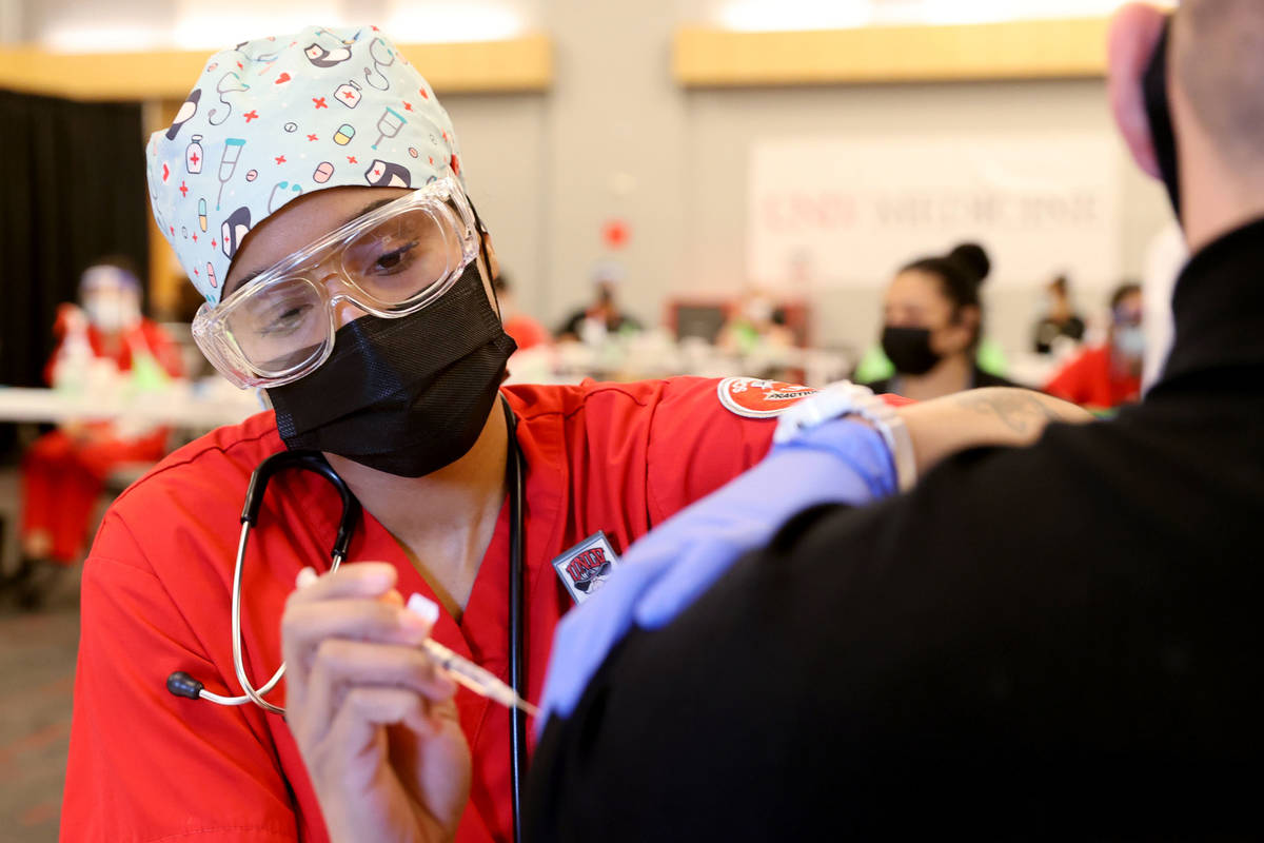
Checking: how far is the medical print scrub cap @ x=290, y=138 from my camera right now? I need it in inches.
The depth is 38.2 in.
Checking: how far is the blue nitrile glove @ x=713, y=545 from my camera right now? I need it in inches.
The depth is 24.6 in.
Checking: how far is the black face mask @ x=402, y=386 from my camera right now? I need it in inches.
The depth is 38.0 in.
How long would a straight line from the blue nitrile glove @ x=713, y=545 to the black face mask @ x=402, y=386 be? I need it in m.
Close to 0.391 m.
